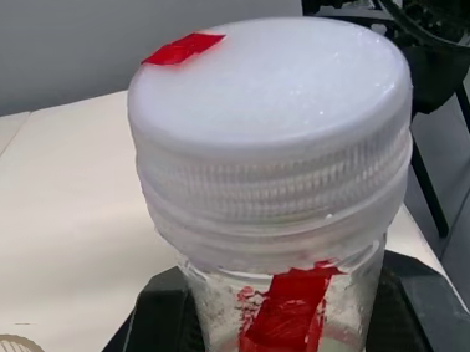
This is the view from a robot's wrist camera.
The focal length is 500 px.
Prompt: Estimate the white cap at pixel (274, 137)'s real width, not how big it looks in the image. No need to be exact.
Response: 0.03 meters

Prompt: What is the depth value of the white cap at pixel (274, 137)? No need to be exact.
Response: 0.05 meters

